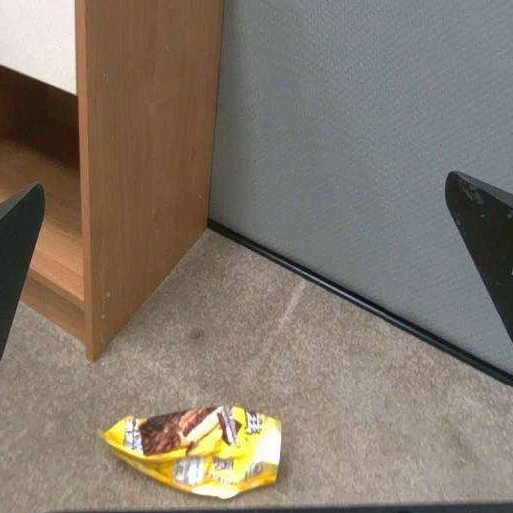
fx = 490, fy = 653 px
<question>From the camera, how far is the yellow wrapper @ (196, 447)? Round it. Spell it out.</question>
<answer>fifty-one centimetres</answer>
